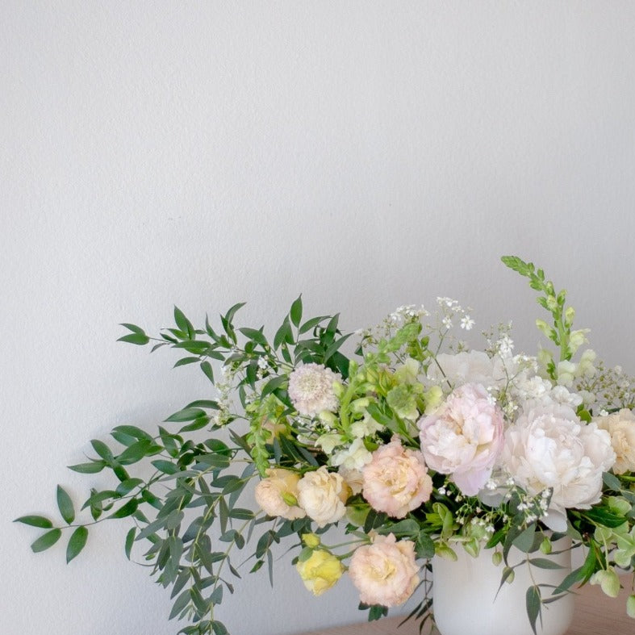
Q1. depth of the white ceramic vase
A: 3 ft
B: 5 ft
A1. B

Q2. What is the distance between pixel x=89, y=616 and the white peony located at x=557, y=455, measured point to point?
A: 2 ft
B: 1 ft
A2. A

Q3. Estimate the camera's range to pixel x=86, y=364.
A: 9 ft
B: 6 ft
C: 15 ft
D: 4 ft
A3. B

Q4. So how far away from us is the pink peony located at x=464, y=437 in this picture?
A: 5 ft
B: 2 ft
A4. A

Q5. Need depth of the white peony located at x=557, y=455 from the camera.
A: 11 ft
B: 5 ft
C: 7 ft
A5. B

Q6. Please tell me the depth of the peach lisianthus bloom located at x=395, y=479 as seen from the camera.
A: 3 ft
B: 5 ft
A6. B

Q7. Let me know the depth of the floral arrangement.
A: 18 ft
B: 12 ft
C: 8 ft
D: 5 ft
A7. D

